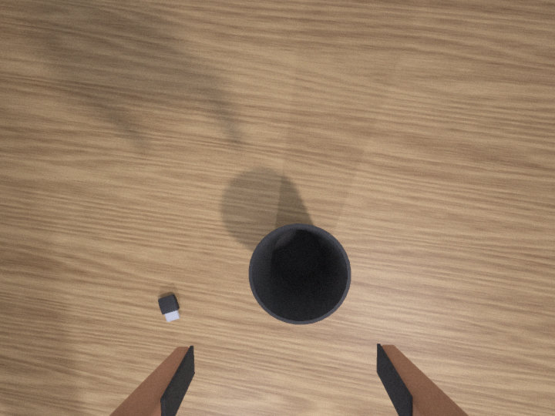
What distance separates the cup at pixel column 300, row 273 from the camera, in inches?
13.1

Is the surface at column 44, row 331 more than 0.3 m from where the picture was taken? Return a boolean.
True

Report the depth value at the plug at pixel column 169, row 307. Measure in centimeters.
34.0

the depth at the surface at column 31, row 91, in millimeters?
344

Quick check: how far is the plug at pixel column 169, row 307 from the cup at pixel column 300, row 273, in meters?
0.156

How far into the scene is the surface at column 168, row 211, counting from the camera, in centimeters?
34.1

